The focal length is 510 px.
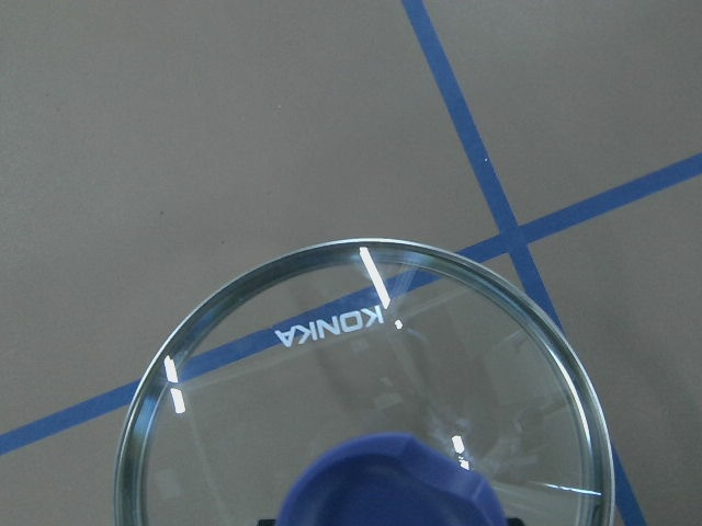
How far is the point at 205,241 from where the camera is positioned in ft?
0.88

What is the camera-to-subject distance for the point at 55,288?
0.27m

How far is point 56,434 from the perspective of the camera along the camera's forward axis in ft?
0.88

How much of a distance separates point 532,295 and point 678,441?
10.1 centimetres

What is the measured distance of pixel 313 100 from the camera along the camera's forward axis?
0.885ft

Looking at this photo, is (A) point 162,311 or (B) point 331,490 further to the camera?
(A) point 162,311

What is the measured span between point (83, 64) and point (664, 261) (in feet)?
1.06

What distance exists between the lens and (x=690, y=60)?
0.26m

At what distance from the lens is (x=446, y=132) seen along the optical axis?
0.27 meters

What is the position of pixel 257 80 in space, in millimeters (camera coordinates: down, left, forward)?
(-99, 50, 272)

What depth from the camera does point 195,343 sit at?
0.20m

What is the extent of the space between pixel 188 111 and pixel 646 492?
0.30 meters

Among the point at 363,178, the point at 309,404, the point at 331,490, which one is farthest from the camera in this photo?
the point at 363,178

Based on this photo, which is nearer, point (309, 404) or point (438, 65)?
point (309, 404)

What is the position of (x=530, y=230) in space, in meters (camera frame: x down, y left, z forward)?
(-0.018, -0.092, 0.261)

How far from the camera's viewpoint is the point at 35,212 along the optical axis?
0.27 meters

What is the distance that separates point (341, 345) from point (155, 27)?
0.651 ft

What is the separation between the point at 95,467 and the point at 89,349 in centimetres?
6.2

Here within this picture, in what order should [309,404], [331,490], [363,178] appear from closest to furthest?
[331,490], [309,404], [363,178]

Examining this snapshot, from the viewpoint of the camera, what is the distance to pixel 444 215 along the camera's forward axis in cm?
26.3

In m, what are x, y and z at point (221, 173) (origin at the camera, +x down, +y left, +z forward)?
(-0.049, 0.069, 0.270)

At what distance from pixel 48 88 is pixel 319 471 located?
25.5 cm
